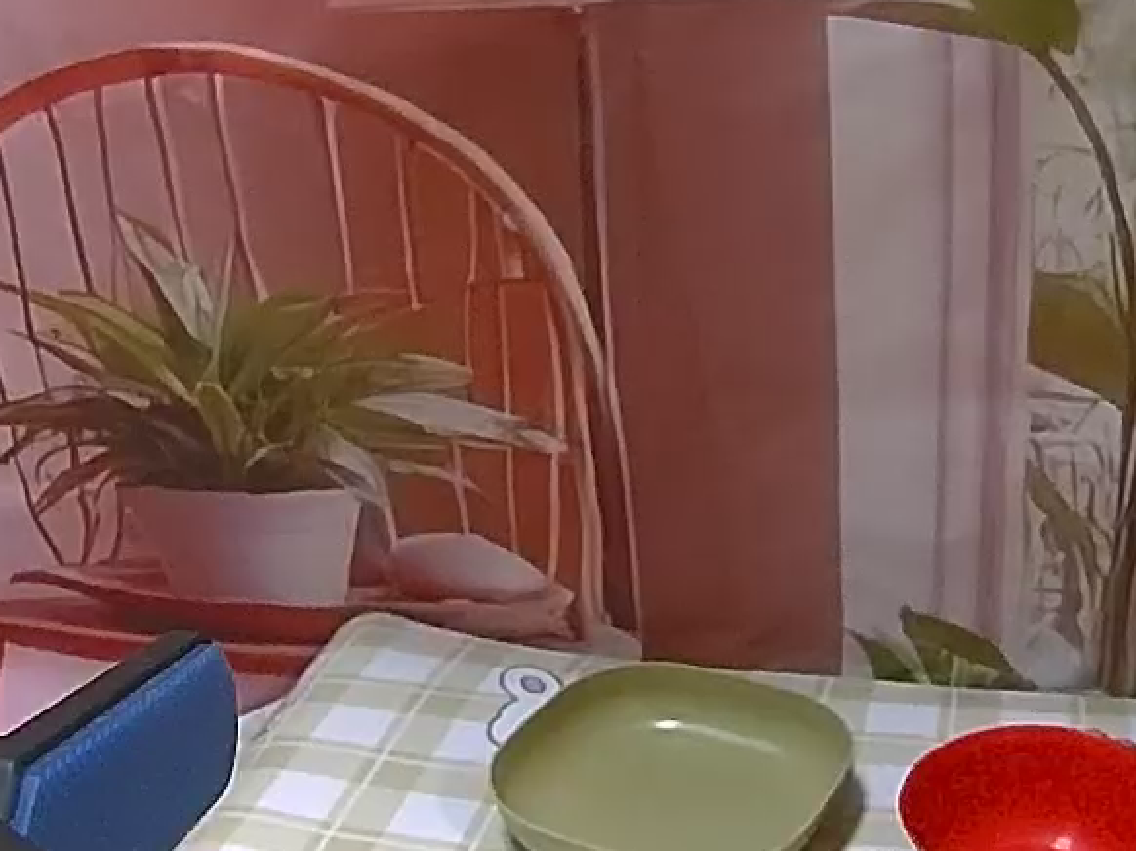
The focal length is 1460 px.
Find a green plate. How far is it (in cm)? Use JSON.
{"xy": [680, 785], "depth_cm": 64.1}
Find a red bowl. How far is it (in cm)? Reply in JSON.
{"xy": [1037, 828], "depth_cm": 58.5}
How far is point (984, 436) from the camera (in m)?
0.717
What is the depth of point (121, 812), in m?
0.113
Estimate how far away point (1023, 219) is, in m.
0.666
